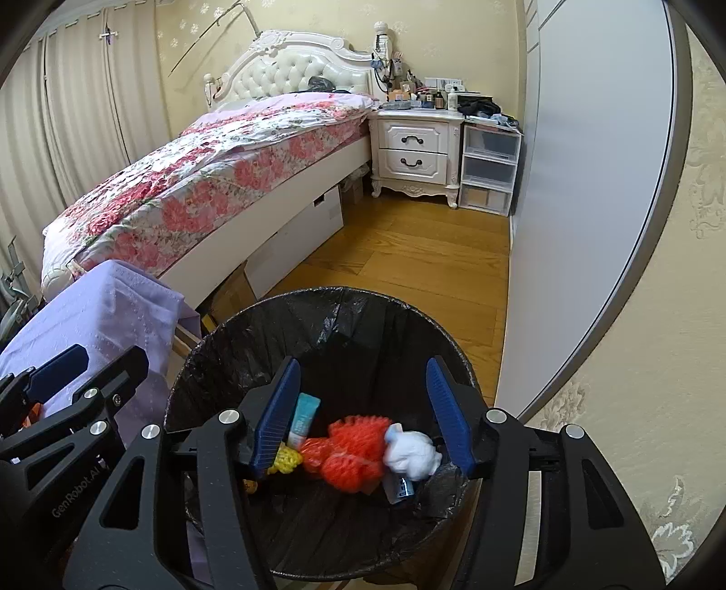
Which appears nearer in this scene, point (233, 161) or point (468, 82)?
point (233, 161)

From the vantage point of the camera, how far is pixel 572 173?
0.385m

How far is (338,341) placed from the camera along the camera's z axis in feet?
0.910

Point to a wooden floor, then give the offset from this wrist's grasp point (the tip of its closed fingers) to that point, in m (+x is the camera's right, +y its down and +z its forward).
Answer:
[409,254], offset (0.199, -0.207, 1.107)

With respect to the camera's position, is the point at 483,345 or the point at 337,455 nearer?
the point at 337,455

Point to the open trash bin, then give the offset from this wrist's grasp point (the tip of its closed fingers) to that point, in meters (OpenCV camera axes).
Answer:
(218, 354), offset (-0.150, 0.027, 0.124)

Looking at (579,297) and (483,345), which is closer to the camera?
(579,297)

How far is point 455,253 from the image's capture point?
1.221m

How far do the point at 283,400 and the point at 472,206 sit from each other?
1661 mm

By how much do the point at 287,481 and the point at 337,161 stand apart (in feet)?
4.314

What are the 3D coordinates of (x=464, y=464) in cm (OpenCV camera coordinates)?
(2.7, 4.7, 6.3)

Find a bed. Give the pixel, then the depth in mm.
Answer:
(191, 182), 615 mm

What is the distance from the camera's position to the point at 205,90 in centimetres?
187.6

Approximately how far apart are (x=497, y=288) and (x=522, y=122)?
110.5 centimetres

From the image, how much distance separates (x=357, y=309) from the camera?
27.9 cm

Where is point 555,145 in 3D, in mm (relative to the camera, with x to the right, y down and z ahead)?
(481, -370, 510)

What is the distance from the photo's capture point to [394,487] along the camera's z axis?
0.226 metres

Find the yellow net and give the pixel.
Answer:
(286, 461)

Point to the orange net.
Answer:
[354,454]

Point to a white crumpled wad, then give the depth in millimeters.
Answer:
(413, 454), 216 millimeters

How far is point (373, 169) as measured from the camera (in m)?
1.562

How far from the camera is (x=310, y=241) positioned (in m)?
1.254

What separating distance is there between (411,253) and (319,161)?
22.94 inches
